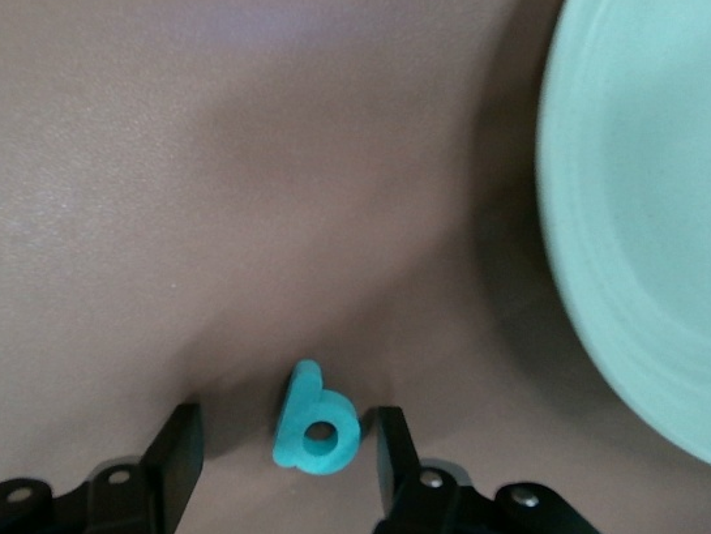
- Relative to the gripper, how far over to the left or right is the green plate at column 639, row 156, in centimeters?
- right by 9.6 centimeters
